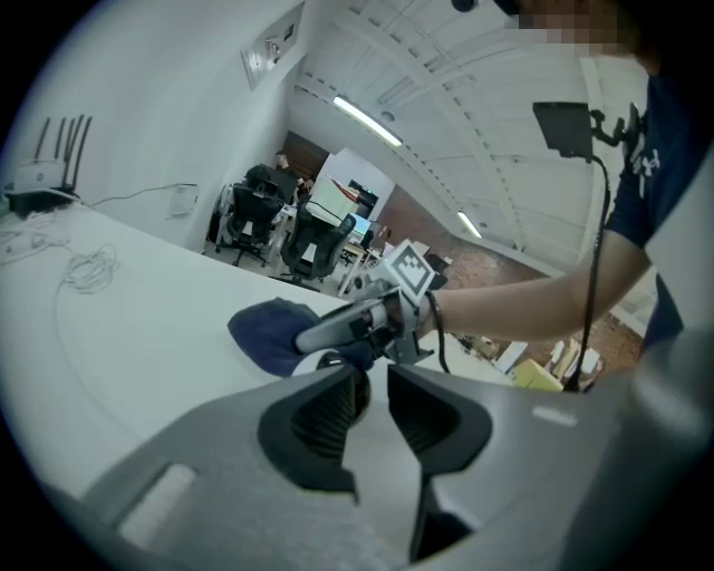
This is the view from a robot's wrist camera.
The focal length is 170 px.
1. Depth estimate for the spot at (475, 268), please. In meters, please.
About 4.29 m.
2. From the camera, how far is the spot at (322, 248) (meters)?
About 1.45 m.
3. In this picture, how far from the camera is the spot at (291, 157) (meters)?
About 3.92 m.
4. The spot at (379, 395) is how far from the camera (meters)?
About 0.24 m.
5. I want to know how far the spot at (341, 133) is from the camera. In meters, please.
About 2.57 m.
